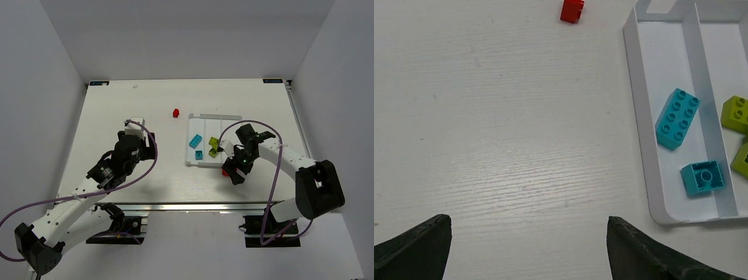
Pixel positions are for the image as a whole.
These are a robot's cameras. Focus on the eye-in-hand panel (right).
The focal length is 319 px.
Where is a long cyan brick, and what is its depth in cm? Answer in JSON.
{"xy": [676, 116], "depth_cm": 35.0}
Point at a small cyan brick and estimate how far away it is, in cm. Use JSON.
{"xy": [704, 176], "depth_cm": 34.9}
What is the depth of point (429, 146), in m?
0.342
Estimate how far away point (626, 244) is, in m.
0.114
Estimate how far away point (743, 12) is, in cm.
39.6
